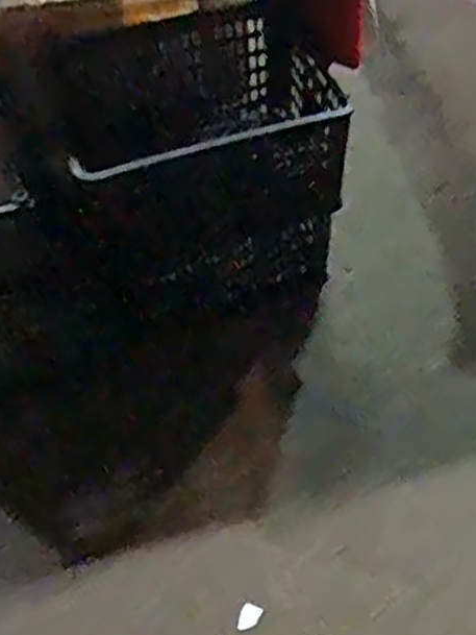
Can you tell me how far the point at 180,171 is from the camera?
52.43 inches

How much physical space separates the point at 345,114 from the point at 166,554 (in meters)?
0.871

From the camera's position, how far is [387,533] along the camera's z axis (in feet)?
4.805

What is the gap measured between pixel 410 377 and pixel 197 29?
0.820m

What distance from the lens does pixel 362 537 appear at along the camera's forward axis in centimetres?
146.4

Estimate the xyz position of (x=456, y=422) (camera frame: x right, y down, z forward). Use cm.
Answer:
(45.5, 22.0, 155.8)

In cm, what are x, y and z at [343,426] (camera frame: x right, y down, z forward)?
(22.1, 22.9, 158.9)

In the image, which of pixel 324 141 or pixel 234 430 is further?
pixel 234 430

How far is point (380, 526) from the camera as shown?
1.475 metres

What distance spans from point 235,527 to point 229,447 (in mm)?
158

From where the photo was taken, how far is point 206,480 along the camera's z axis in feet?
5.060

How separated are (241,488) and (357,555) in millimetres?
266

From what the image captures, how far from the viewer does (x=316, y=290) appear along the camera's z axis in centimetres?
169.3

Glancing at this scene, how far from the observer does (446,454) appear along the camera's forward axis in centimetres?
154.2

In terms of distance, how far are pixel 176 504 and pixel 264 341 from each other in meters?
0.406

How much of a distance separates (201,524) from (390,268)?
3.580 ft

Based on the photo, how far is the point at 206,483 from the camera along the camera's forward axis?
153.8 centimetres

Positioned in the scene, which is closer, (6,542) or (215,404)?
(6,542)

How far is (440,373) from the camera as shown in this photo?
1.613 metres

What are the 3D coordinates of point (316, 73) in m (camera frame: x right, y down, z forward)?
(0.151, -0.461, 1.474)

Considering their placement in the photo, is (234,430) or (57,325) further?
(234,430)
